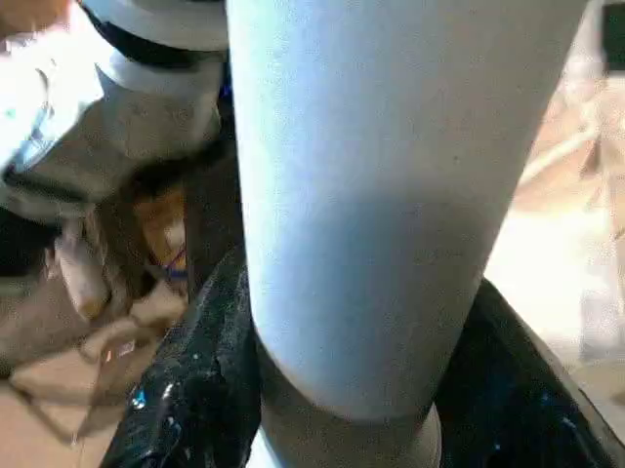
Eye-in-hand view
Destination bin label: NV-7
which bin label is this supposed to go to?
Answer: NV-7
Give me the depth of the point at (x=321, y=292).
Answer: Approximately 5.7 cm.
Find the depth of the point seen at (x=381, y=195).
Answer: Approximately 4.9 cm.
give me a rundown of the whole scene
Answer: A smooth pale tapered cylinder fills the middle of the view, with shiny black gripper fingers on either side of its lower end. Blurry white and black equipment that looks like part of a robot arm is at upper left, with cables and clutter below it. The right side has a bright, washed-out patch and tan surfaces.
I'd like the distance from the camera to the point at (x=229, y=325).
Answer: Approximately 6.7 cm.
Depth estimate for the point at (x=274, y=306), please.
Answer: Approximately 6.4 cm.
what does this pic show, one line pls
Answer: A close-up of a pale tapered cylinder between black gripper fingers, with a blurry, cluttered workspace behind it.
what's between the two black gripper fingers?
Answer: a pale, tapered cylinder
